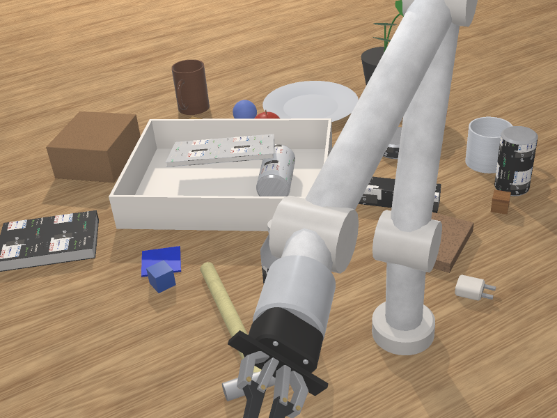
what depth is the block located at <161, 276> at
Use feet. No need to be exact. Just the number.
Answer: 4
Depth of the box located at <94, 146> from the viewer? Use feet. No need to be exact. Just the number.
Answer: 5
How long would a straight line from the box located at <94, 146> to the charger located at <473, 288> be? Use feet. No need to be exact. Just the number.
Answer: 3
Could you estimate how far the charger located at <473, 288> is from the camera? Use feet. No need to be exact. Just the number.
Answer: 4
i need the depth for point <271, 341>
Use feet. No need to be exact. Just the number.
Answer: 2
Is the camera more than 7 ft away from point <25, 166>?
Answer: nope
